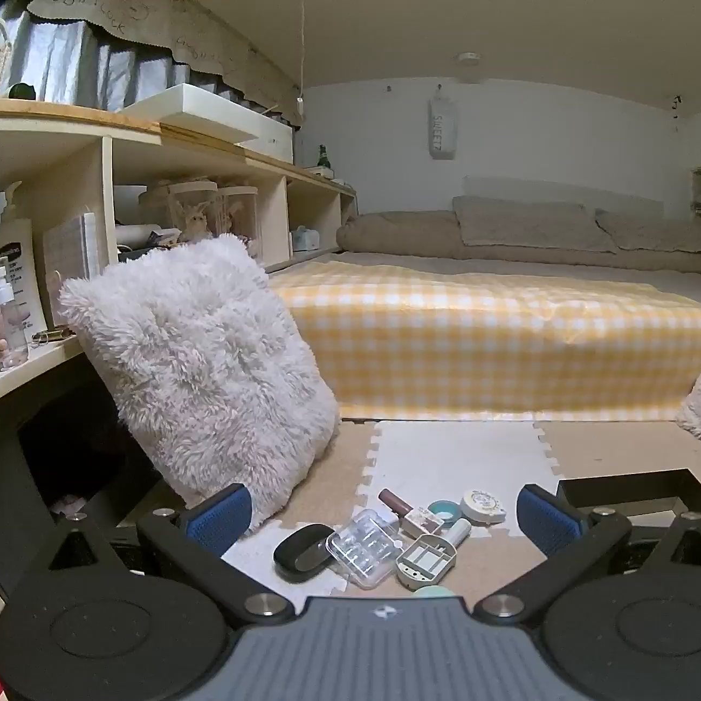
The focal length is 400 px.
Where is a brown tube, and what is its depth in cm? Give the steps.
Pixel: (386, 495)
Edges: (381, 491), (407, 513)
Size in the image = √((407 − 381)² + (513 − 491)²) = 34 px
Physical size ≈ 4.3 cm
Depth = focal length × physical size / size in the image = 400 × 4.3 / 34 = 50.6 cm
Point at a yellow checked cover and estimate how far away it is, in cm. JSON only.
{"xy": [401, 342], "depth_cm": 66.2}
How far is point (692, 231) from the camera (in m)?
1.559
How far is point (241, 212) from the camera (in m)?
0.967
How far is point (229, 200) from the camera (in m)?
0.899
